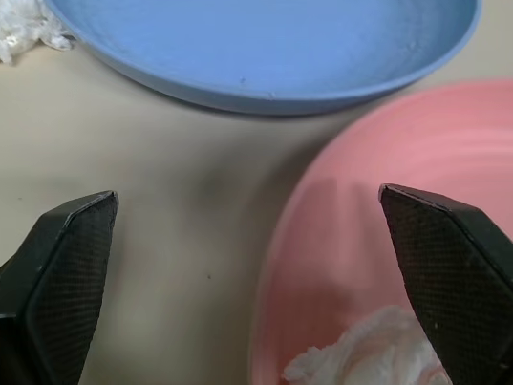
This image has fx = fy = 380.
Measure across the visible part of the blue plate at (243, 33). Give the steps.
Real span ≈ 16.0 cm
Opposite edges: (74, 33), (471, 33)
Span in the image = 471 - 74 = 397 px
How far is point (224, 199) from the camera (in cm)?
13.2
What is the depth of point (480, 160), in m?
0.143
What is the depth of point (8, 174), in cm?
13.1
